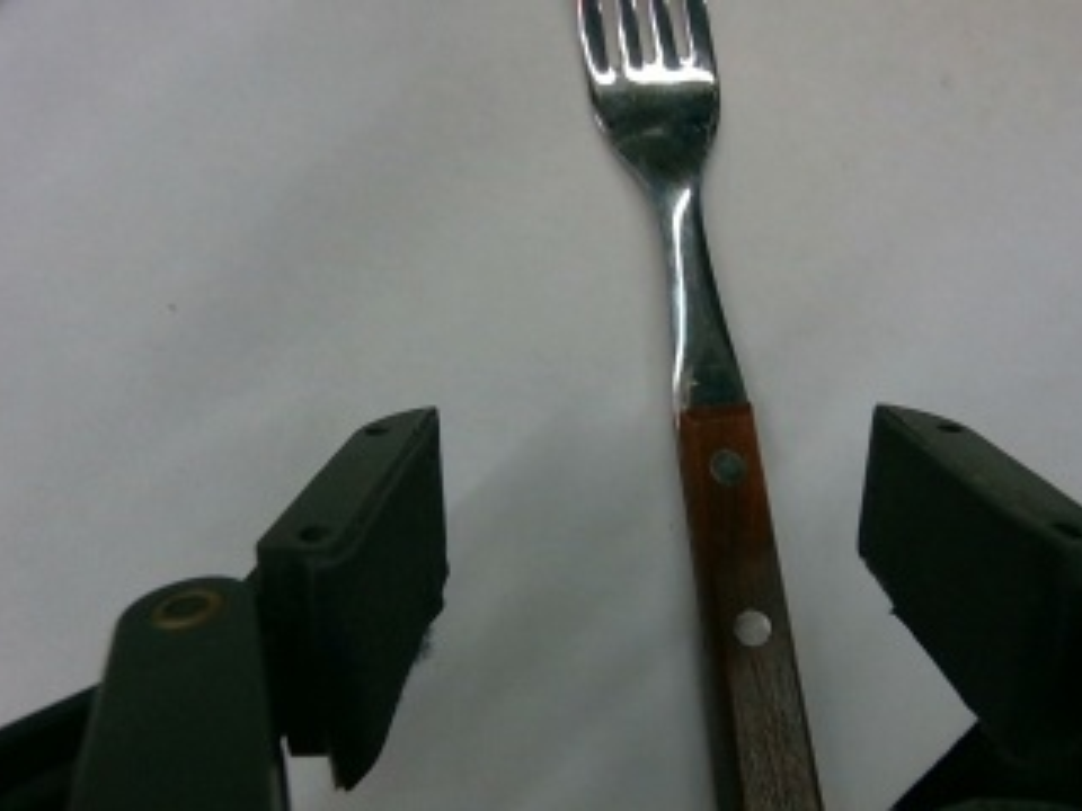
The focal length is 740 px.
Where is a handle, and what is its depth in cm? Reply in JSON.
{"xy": [765, 768], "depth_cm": 12.2}
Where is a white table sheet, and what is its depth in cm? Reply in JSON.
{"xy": [268, 224], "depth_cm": 13.3}
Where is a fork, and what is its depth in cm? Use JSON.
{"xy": [650, 82], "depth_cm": 13.6}
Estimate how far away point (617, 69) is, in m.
0.137
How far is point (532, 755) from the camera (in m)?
0.127
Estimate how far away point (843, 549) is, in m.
0.132
